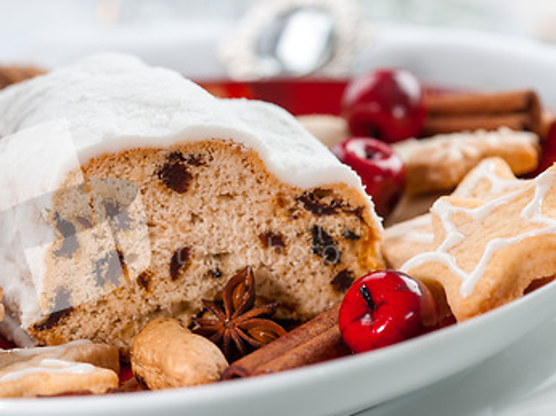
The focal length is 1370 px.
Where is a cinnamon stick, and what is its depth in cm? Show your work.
Position in the image: (294, 349)
Edges: (222, 378), (338, 330)
Apparent span = sqrt((338 - 222)**2 + (378 - 330)**2) = 126 px
Real span ~ 3.3 cm
Distance = focal length * real span / apparent span = 1370 * 3.3 / 126 = 35.9 cm
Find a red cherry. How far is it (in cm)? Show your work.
Position in the image: (388, 310)
Edges: (339, 318), (449, 312)
Apparent span = sqrt((449 - 339)**2 + (318 - 312)**2) = 110 px
Real span ~ 2.8 cm
Distance = focal length * real span / apparent span = 1370 * 2.8 / 110 = 34.9 cm
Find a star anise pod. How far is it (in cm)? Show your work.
Position in the image: (238, 318)
Edges: (228, 360), (249, 267)
Apparent span = sqrt((249 - 228)**2 + (360 - 267)**2) = 95 px
Real span ~ 2.7 cm
Distance = focal length * real span / apparent span = 1370 * 2.7 / 95 = 38.9 cm
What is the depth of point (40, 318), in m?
0.39
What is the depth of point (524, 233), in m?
0.36
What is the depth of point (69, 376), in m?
0.35
